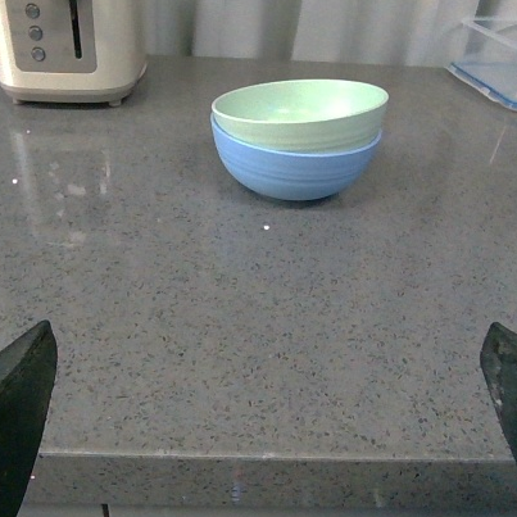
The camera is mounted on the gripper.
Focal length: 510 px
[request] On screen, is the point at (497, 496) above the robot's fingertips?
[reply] No.
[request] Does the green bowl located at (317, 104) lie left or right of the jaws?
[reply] Easy: right.
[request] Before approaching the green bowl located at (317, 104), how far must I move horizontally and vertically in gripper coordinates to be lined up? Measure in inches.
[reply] Shift 3.2 in right and 2.2 in down.
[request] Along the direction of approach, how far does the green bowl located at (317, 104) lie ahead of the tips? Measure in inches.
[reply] 14.4 in or so.
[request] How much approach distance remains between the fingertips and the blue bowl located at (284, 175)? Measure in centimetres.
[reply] Roughly 26.0 cm.
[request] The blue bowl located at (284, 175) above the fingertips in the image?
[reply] Yes.
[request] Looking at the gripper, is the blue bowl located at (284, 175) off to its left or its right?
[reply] From what I can see, right.
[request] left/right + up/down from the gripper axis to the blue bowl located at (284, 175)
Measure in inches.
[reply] It's 1.6 in right and 3.0 in down.
